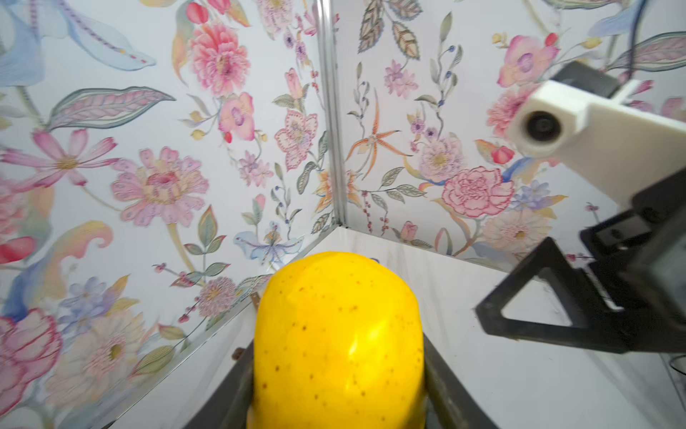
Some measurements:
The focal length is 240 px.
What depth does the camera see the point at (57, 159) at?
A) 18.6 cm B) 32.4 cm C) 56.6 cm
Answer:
B
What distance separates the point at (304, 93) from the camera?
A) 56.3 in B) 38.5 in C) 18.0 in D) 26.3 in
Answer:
D
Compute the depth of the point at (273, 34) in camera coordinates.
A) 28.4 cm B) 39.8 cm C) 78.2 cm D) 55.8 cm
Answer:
D
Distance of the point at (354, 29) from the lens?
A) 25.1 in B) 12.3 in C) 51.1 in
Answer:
A
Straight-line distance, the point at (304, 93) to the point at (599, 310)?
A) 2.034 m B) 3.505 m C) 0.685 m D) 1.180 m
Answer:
C
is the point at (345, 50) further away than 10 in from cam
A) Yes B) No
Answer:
A
